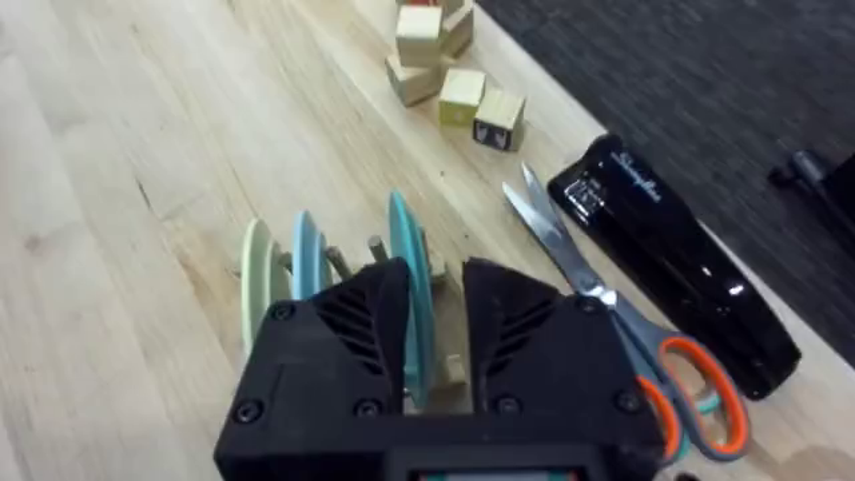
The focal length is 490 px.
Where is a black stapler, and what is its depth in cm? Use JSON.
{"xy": [681, 261], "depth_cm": 28.3}
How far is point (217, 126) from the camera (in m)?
0.395
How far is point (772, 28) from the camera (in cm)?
150.7
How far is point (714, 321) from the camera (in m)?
0.282
